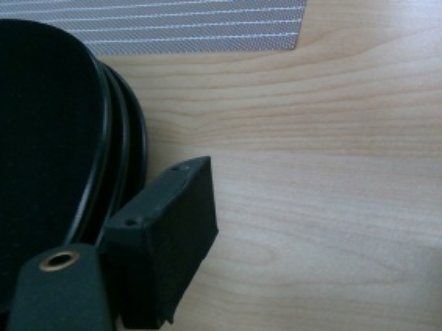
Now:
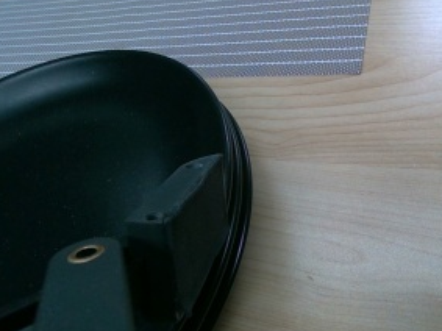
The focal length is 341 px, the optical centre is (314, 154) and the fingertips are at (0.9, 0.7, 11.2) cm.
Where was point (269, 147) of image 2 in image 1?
[187, 132]
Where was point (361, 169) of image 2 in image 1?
[283, 156]
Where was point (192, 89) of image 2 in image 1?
[82, 67]
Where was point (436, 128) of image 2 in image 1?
[370, 110]
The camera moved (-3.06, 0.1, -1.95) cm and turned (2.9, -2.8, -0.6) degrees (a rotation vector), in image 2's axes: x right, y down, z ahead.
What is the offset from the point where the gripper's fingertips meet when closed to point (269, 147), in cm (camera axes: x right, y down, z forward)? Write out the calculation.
Same point in image 1: (187, 132)
Lens distortion: small
With the camera's turn undone = (187, 132) rotated by (-2.9, 2.8, 0.6) degrees = (206, 148)
Parallax in x = 206 - 269 = -63 px
Pixels from centre = 206 - 314 = -108 px
Depth = (focal length * move right - pixels from centre * move ahead) / parallax = (341 * (-3.06) - (-108) * (-1.95)) / (-63) = (-1043.46 - 210.6) / (-63) = -1254.06 / (-63) = 19.9 cm
Right of the camera = (x - centre x) * depth / focal length = (269 - 314) * 19.9 / 341 = -2.6 cm
Down from the camera = (y - centre y) * depth / focal length = (147 - 154) * 19.9 / 341 = -0.4 cm
From the fingertips = (right, down, depth) - fingertips = (-2.6, -0.4, 19.9) - (0.9, 0.7, 11.2) = (-3.5, -1.1, 8.7) cm
Between the fingers? no
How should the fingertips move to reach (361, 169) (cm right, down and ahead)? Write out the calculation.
Same point in image 1: (283, 156)
Lens distortion: small
With the camera's turn undone = (283, 156) rotated by (-2.9, 2.8, 0.6) degrees = (300, 173)
Parallax in x = 300 - 361 = -61 px
Pixels from centre = 300 - 314 = -14 px
Depth = (focal length * move right - pixels from centre * move ahead) / parallax = (341 * (-3.06) - (-14) * (-1.95)) / (-61) = (-1043.46 - 27.3) / (-61) = -1070.76 / (-61) = 17.6 cm
Right of the camera = (x - centre x) * depth / focal length = (361 - 314) * 17.6 / 341 = 2.4 cm
Down from the camera = (y - centre y) * depth / focal length = (169 - 154) * 17.6 / 341 = 0.8 cm
From the fingertips = (right, down, depth) - fingertips = (2.4, 0.8, 17.6) - (0.9, 0.7, 11.2) = (1.5, 0.1, 6.4) cm
Between the fingers? no
